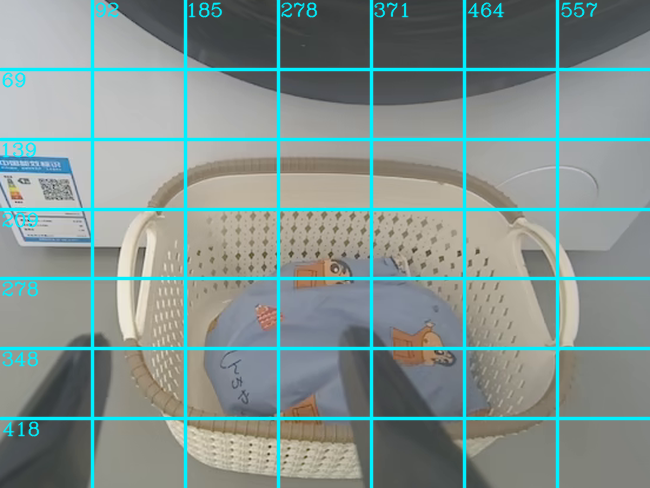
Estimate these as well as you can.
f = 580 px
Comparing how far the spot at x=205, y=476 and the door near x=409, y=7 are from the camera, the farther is the spot at x=205, y=476.
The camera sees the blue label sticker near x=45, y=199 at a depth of 468 millimetres.
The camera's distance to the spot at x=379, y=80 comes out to 371 millimetres.
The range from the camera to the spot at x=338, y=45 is 353 millimetres.
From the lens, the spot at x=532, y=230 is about 428 millimetres away.
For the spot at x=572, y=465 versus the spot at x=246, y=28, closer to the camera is the spot at x=246, y=28.
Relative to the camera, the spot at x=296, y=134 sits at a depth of 444 millimetres.
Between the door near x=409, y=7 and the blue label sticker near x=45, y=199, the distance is 323 millimetres.
